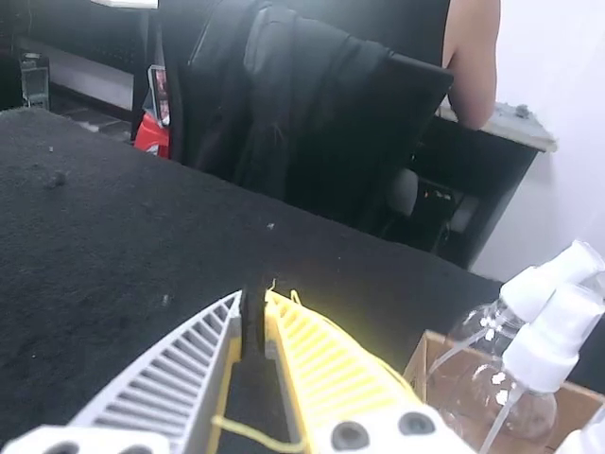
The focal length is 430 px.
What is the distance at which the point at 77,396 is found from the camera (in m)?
0.255

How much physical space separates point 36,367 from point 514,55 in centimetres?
156.0

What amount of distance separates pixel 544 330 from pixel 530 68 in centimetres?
145.8

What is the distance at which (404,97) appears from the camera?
61.9 centimetres

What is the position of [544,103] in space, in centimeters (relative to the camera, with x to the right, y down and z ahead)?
(80.6, -37.0, 136.0)

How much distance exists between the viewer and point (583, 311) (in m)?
0.172

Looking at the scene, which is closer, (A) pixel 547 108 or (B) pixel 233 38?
(B) pixel 233 38

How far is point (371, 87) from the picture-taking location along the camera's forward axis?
0.613 metres

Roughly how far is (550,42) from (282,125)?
1131mm

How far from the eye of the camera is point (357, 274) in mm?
451

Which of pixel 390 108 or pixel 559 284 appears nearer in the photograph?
pixel 559 284

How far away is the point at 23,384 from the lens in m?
0.256

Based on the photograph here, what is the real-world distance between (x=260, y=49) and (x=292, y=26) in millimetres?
55

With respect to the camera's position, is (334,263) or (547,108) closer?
(334,263)

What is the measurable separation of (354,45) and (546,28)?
3.498 ft

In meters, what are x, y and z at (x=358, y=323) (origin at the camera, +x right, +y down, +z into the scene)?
(0.062, 0.092, 0.385)

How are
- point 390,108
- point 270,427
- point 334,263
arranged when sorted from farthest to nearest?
1. point 390,108
2. point 334,263
3. point 270,427

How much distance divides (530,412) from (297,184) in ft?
1.790

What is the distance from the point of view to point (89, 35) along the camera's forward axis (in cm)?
177.7

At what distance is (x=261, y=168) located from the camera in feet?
2.254

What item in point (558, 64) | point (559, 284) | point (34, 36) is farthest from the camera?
point (34, 36)

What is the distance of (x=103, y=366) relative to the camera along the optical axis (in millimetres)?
278

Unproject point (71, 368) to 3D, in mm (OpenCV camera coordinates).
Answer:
(-138, 93, 271)
